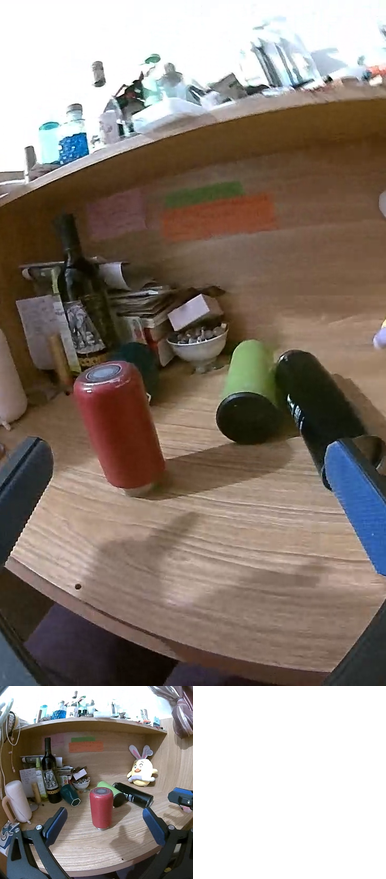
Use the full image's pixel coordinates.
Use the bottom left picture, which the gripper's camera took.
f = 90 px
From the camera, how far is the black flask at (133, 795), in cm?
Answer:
About 35.8 cm from the camera.
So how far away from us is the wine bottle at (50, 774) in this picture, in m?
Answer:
It's roughly 0.351 m from the lens.
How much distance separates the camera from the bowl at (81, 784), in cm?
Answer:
48.6 cm or so.
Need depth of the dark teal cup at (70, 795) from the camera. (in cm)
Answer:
Roughly 37.0 cm.
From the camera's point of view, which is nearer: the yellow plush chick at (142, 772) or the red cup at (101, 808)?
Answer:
The red cup is closer.
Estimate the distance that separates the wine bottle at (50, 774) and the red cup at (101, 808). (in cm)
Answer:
Estimated: 26.5 cm.
